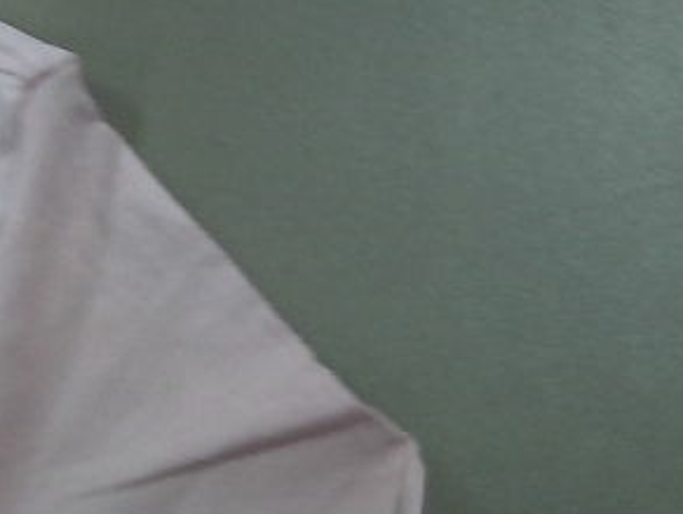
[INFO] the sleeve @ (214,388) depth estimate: 0.228m
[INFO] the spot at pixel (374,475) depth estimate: 0.220m
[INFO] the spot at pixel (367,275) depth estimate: 0.233m
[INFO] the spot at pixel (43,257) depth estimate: 0.239m
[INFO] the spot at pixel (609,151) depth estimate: 0.238m
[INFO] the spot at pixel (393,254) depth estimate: 0.234m
